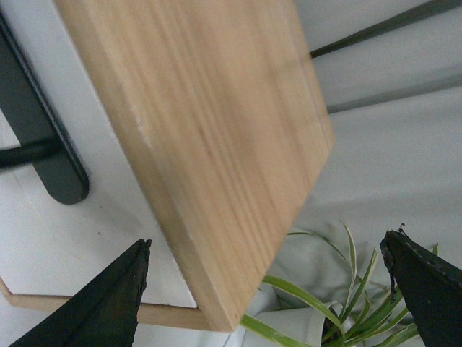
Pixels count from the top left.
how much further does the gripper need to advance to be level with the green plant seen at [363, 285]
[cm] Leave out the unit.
20.0
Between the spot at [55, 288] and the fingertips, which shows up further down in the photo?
the spot at [55, 288]
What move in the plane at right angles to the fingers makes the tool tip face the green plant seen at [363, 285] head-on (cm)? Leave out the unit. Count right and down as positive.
18.0, 26.7
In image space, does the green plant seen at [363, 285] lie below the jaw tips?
yes
